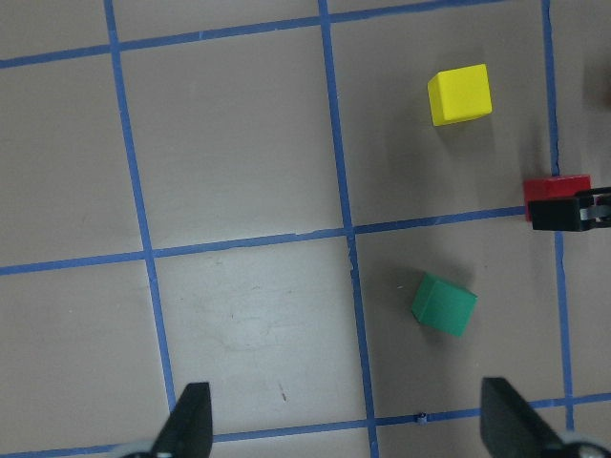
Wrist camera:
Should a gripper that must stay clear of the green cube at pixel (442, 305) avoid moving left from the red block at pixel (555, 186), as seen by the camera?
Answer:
Yes.
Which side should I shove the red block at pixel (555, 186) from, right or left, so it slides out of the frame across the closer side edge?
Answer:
Left.
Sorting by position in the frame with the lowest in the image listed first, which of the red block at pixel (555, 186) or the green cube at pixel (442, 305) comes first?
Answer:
The green cube.
